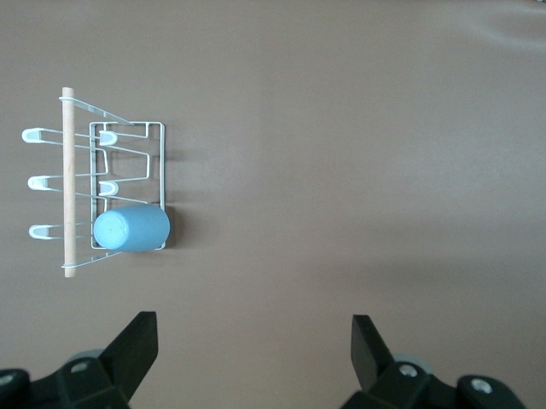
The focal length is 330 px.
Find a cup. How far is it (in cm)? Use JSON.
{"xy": [132, 228], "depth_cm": 45.1}
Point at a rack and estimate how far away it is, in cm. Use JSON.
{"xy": [159, 163], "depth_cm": 59.1}
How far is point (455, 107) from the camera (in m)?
0.570
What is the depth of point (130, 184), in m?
0.596
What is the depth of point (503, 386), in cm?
9.8
